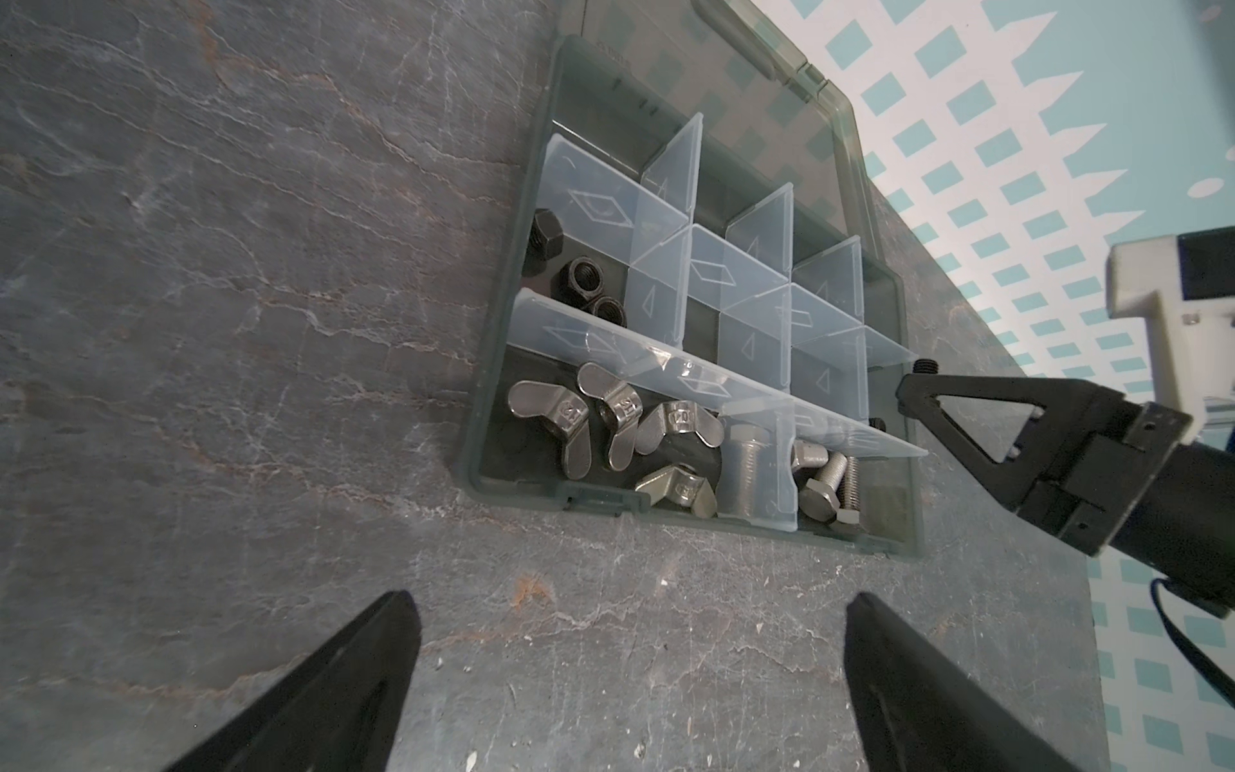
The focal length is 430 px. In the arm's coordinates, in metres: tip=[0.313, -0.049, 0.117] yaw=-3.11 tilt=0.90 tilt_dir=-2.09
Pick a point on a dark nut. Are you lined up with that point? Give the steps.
Dark nut: at (581, 280)
Where the gripper would land if lowered straight down: (479, 562)
Offset right in the picture ≈ 0.039 m
Offset up in the picture ≈ 0.128 m
Picture right, in the arm's axes = (cos(yaw), sin(yaw)) = (cos(-3.11), sin(-3.11)) = (-1.000, -0.032)
Picture up, in the arm's axes = (-sin(yaw), cos(yaw)) = (0.032, -1.000)
Move = offset right * picture right + offset up * picture up = 0.039 * (-1.000, -0.032) + 0.128 * (0.032, -1.000) = (-0.035, -0.129) m
Goal = tip + move = (0.313, -0.049) + (-0.035, -0.129) = (0.278, -0.178) m
Length of the move = sqrt((-0.035)^2 + (-0.129)^2) = 0.134 m
Lined up (within 0.02 m)? 0.134 >= 0.02, so no
